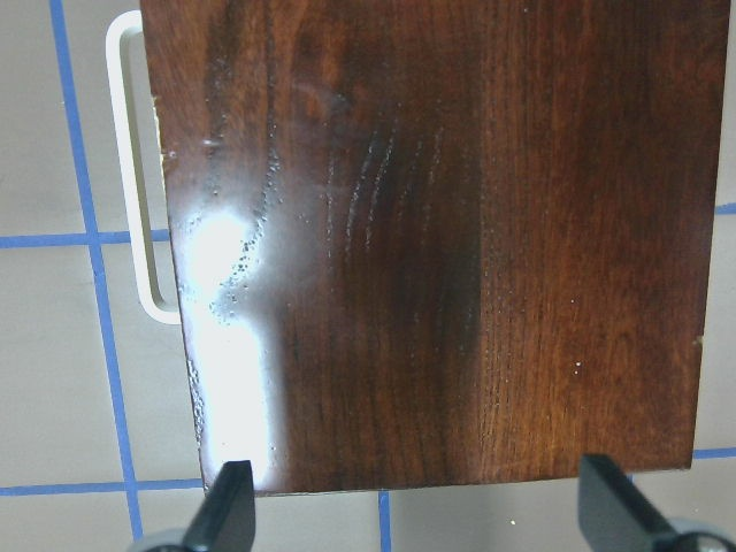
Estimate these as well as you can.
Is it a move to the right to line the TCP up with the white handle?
no
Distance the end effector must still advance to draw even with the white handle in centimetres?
15.9
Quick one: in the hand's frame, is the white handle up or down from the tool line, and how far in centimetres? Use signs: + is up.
18.2
